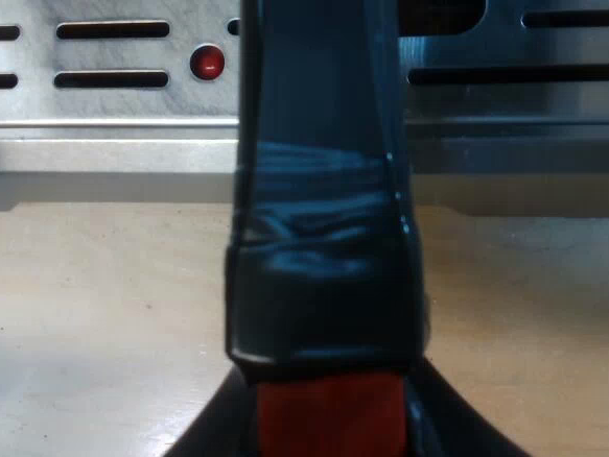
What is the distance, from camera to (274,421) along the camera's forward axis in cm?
8.5

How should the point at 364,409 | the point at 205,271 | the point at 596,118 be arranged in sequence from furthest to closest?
the point at 205,271 > the point at 596,118 > the point at 364,409

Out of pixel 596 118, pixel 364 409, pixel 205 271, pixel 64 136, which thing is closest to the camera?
pixel 364 409

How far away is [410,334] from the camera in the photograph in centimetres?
8.8

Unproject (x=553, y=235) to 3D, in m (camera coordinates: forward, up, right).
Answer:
(0.240, -0.003, 0.094)

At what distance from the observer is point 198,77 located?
20.2 centimetres

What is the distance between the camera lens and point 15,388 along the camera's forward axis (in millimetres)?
260

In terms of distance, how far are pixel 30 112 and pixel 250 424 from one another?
16.0 cm

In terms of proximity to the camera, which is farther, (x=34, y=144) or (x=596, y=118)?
(x=34, y=144)

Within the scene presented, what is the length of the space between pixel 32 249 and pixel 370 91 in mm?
212

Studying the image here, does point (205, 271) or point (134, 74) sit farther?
point (205, 271)

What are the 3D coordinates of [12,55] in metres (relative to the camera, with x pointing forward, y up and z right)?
(0.209, 0.055, -0.093)

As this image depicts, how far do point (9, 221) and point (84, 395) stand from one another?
7.7cm

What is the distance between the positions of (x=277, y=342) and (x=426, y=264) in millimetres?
167

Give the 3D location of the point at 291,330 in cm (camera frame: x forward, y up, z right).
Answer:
(8.5, -1.4, -0.2)

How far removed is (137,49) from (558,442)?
202 mm

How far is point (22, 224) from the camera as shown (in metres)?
0.27

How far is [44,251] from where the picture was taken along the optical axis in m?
0.26

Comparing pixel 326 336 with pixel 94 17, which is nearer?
pixel 326 336

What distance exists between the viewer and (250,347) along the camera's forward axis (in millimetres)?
86

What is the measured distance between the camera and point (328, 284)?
0.09 m

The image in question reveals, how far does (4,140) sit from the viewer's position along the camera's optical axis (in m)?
0.21

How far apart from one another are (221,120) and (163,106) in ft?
0.06
